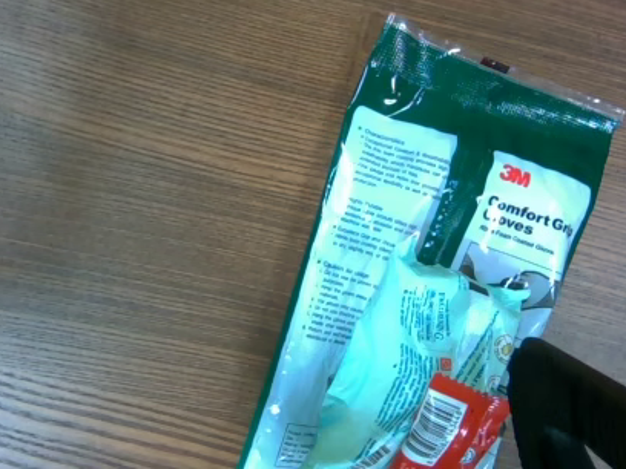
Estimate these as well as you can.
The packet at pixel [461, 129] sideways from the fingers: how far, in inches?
right 4.1
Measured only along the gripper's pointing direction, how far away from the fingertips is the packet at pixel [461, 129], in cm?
16.2
